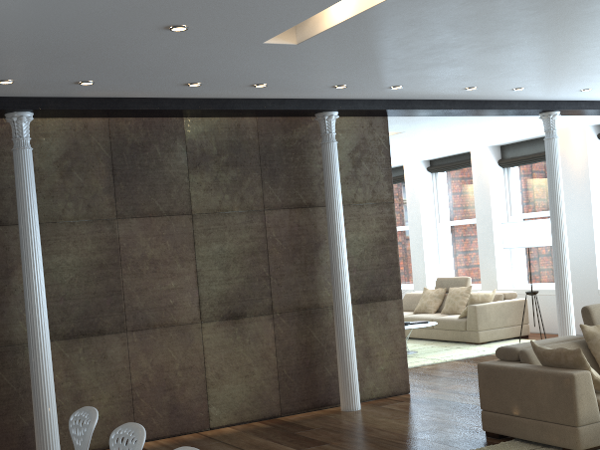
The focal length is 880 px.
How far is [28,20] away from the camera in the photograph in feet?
16.0

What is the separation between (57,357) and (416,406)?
341cm

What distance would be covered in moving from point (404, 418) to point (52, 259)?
342 cm

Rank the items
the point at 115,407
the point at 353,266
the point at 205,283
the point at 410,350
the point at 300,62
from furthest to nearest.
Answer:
the point at 410,350
the point at 353,266
the point at 205,283
the point at 115,407
the point at 300,62

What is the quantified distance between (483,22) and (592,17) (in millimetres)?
778

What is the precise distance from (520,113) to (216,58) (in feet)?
15.8

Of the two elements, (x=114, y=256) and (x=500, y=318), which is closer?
(x=114, y=256)

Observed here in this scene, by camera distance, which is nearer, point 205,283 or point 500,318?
point 205,283

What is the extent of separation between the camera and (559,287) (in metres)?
10.0

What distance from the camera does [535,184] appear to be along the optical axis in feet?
46.1

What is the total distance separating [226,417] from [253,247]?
5.32ft

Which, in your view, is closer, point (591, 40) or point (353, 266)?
point (591, 40)

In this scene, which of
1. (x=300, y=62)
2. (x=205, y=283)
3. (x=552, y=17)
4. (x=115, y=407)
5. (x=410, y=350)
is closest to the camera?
(x=552, y=17)

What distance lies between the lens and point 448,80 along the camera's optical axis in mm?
8001

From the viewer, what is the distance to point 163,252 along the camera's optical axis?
796 centimetres

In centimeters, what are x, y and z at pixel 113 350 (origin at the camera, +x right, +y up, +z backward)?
(-164, -111, -767)

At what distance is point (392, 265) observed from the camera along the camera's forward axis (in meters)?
9.20

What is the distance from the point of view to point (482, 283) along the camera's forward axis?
48.2 feet

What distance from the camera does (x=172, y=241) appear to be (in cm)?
801

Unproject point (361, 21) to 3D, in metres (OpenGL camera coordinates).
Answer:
(0.38, 1.27, -5.61)

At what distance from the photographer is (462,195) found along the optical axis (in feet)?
51.1

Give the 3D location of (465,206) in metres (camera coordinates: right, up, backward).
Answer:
(2.87, 0.31, -15.51)

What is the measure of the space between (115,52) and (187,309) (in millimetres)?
2934
